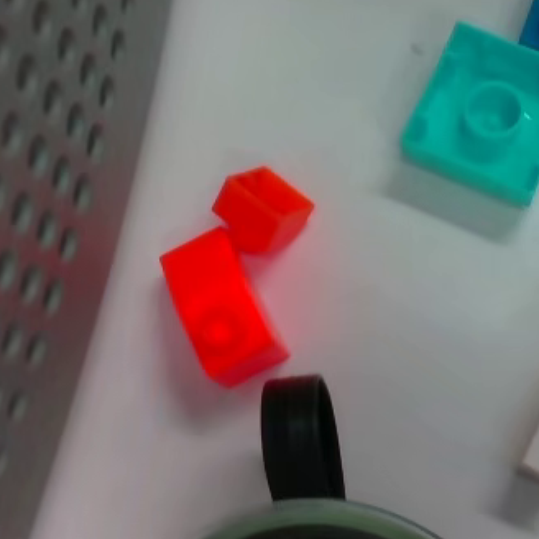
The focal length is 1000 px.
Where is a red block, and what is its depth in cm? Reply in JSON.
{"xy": [262, 207], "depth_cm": 21.4}
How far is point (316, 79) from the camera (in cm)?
23.8
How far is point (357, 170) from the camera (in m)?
0.231
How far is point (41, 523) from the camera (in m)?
0.212
